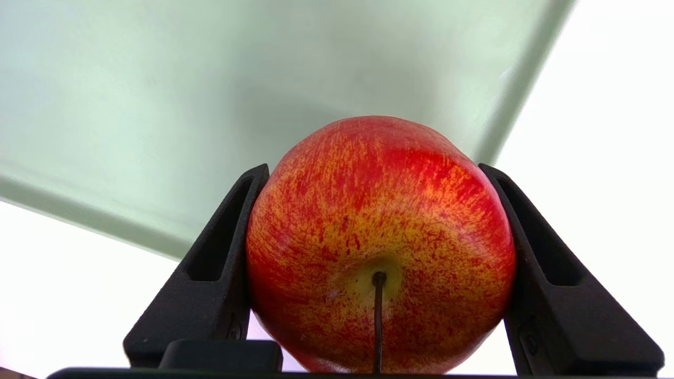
Question: closer one? pixel <512, 53> / the apple at <382, 221>
Answer: the apple at <382, 221>

Question: closer one? pixel <580, 88> / pixel <523, 346>
Answer: pixel <523, 346>

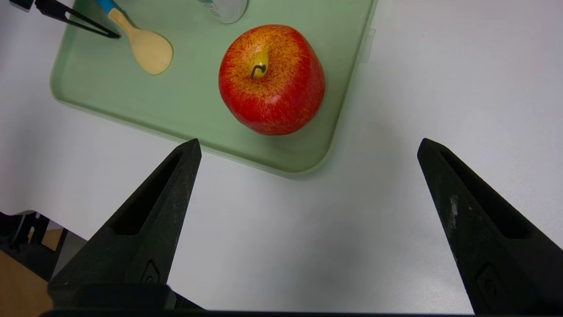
Question: closer one? pixel <85, 185> / pixel <547, 81>
Answer: pixel <547, 81>

Question: closer one? pixel <302, 107> / pixel <247, 198>
Answer: pixel <302, 107>

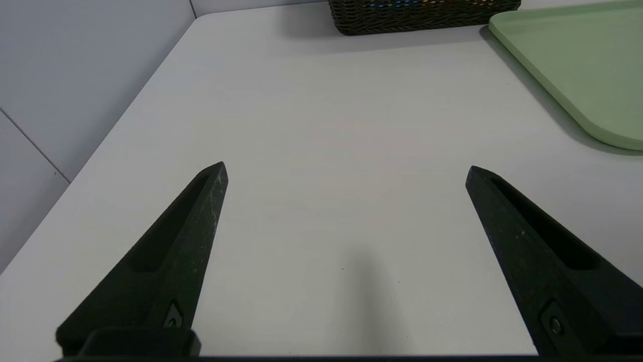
Question: closer one? the dark basket at <421, 20> / pixel <341, 97>
Answer: pixel <341, 97>

Question: closer one? pixel <44, 46> / pixel <182, 298>
Answer: pixel <182, 298>

